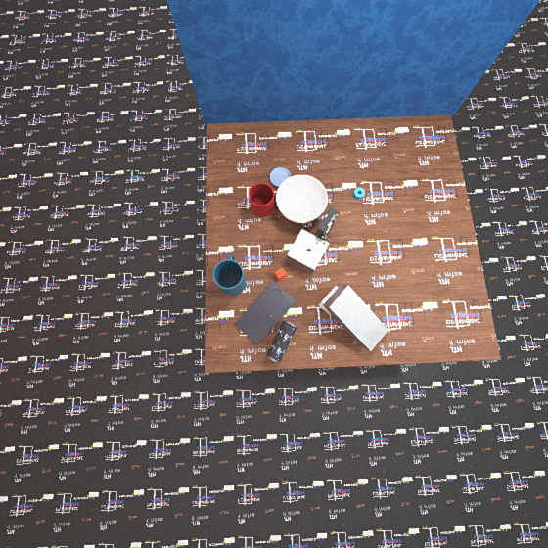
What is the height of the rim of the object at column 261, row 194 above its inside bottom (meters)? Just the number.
0.089
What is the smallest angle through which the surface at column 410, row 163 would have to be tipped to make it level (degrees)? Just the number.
0
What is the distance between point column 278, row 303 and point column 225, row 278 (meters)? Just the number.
0.208
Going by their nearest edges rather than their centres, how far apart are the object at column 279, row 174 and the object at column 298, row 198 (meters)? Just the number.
0.036
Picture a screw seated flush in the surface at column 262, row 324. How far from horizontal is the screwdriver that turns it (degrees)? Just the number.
90
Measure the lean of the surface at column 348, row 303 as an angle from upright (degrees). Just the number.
64
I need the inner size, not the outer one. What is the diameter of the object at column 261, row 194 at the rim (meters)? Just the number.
0.081
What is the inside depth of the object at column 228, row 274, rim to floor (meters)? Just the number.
0.120
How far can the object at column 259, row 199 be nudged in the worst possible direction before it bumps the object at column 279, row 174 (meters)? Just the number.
0.050
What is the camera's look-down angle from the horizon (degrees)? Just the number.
76
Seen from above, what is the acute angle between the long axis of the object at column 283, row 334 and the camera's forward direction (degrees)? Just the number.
26
